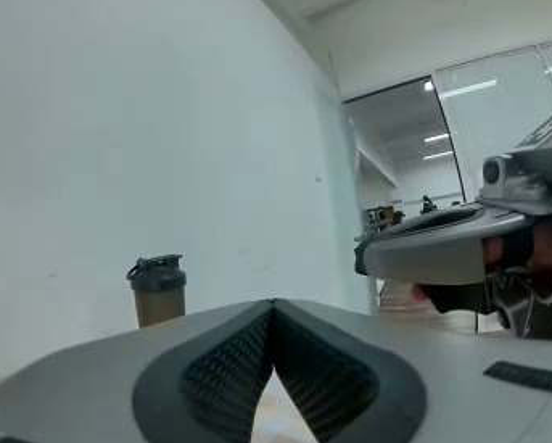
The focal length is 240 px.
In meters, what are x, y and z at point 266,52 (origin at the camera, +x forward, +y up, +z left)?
(1.115, 0.916, 0.054)

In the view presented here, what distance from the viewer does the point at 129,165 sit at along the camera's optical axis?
20.59 inches

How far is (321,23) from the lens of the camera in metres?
2.313

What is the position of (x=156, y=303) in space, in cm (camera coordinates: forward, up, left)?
(36.8, -13.7, 18.8)

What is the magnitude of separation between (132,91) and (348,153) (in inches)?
79.03

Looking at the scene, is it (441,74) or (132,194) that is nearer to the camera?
(132,194)

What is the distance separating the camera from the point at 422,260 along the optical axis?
0.432 feet

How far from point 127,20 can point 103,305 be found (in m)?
0.745

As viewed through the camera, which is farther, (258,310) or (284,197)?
(284,197)

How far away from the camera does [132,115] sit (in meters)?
0.522

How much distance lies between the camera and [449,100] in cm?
178.9

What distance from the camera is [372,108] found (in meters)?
2.451

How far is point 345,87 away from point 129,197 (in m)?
2.498

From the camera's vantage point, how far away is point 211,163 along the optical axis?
0.757 metres

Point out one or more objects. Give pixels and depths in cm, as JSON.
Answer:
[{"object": "bottle", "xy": [156, 292], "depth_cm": 36.7}]

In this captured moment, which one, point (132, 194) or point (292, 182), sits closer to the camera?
point (132, 194)

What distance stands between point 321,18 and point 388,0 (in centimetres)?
84.1

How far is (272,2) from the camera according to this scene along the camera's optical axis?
1.687m
